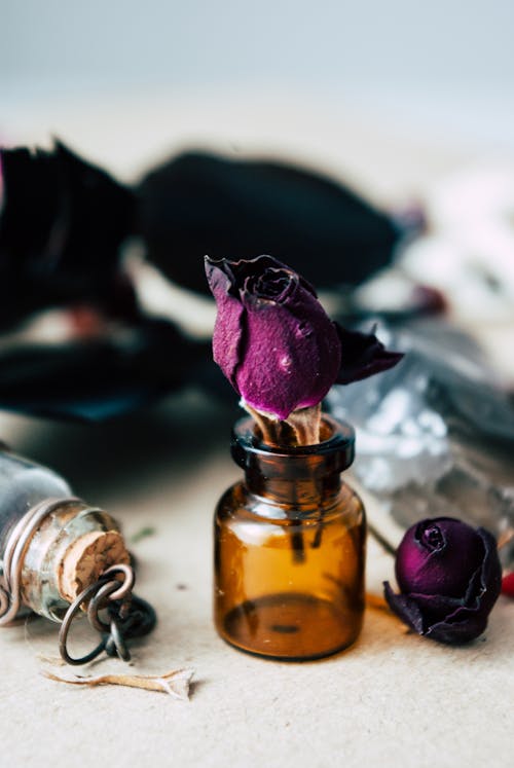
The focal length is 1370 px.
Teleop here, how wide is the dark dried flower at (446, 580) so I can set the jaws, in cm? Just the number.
1.8
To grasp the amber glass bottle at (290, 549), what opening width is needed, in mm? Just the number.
23
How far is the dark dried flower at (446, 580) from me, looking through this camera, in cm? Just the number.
20.8
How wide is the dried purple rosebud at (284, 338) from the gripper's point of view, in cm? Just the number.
1.8
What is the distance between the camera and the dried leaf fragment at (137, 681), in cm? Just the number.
20.3
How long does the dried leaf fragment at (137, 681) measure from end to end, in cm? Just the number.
2.2
